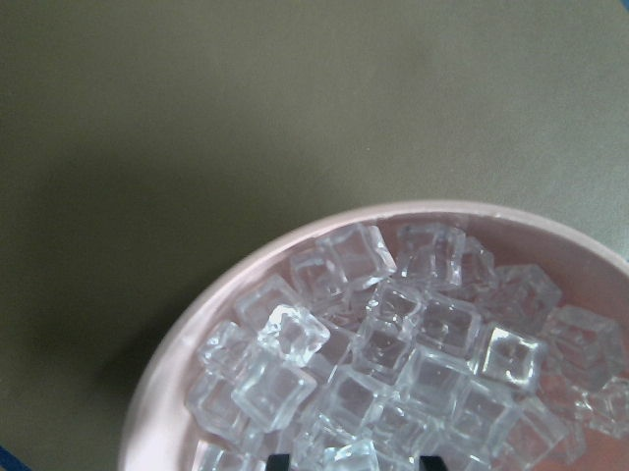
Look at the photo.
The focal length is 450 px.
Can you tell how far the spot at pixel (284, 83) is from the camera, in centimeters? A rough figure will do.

That's 22 cm.

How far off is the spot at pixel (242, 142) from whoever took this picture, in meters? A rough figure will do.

Around 0.23 m.

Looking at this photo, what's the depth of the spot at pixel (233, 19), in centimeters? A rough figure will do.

Around 22 cm.

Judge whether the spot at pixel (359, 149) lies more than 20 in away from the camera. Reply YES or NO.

NO

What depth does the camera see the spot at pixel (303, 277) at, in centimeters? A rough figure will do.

Maybe 19 cm.

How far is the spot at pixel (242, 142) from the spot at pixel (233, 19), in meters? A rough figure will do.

It comes to 0.06 m.

